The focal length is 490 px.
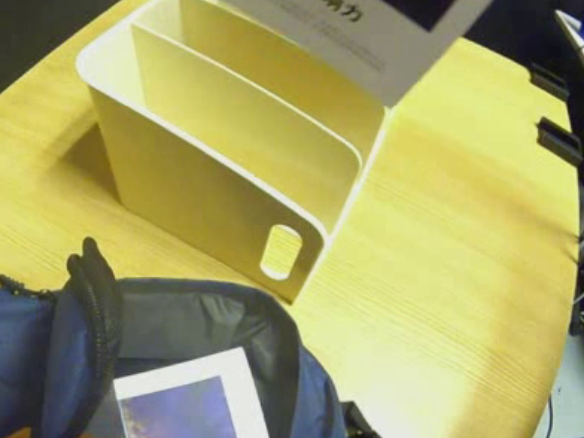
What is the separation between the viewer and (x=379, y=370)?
0.440 metres

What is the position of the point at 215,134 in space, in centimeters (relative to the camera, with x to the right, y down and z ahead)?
(-7.2, -9.3, 46.3)

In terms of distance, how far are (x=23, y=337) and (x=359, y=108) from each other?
0.380 metres

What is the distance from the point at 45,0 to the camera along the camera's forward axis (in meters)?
0.525

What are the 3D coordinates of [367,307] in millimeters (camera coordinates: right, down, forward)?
(81, 94, 473)

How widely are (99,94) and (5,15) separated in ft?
0.906

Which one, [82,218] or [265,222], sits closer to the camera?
[265,222]

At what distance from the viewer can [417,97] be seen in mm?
685

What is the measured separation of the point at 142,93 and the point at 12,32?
23.3 centimetres

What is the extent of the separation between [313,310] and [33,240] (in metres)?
0.299

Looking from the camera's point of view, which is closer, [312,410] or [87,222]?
[312,410]

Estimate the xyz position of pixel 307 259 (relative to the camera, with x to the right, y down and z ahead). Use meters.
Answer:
(0.013, 0.035, 0.382)

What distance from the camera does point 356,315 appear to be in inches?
18.32

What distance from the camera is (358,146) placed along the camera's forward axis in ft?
1.635

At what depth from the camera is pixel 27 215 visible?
0.454 m

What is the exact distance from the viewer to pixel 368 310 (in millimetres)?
472

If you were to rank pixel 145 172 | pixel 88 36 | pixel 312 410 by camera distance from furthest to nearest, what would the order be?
1. pixel 88 36
2. pixel 145 172
3. pixel 312 410

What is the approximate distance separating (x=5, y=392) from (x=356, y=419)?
29.8 cm

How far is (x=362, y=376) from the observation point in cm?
43.3

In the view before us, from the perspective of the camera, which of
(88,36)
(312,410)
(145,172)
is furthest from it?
(88,36)

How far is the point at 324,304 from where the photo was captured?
18.22 inches

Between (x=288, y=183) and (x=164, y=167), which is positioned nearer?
(x=164, y=167)

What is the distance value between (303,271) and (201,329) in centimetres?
10.2
